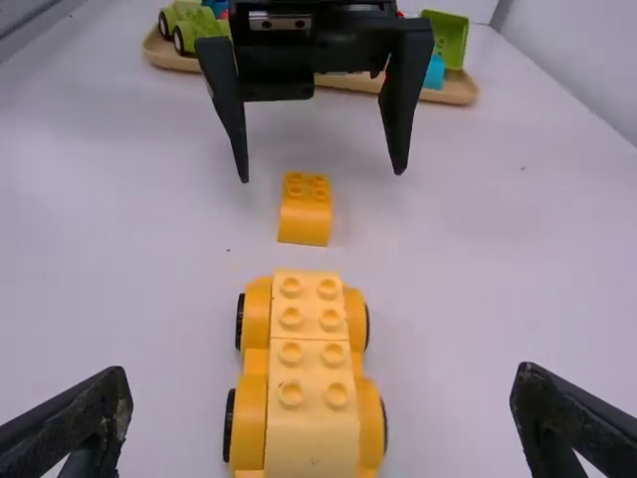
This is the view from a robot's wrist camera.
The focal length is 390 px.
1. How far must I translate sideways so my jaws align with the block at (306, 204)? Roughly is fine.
Roughly 1 centimeter to the left.
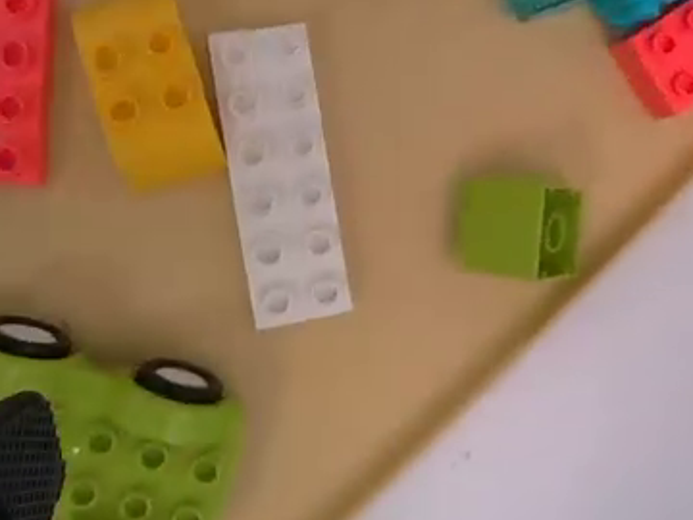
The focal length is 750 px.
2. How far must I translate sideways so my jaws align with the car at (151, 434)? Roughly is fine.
Roughly 8 centimeters to the left.
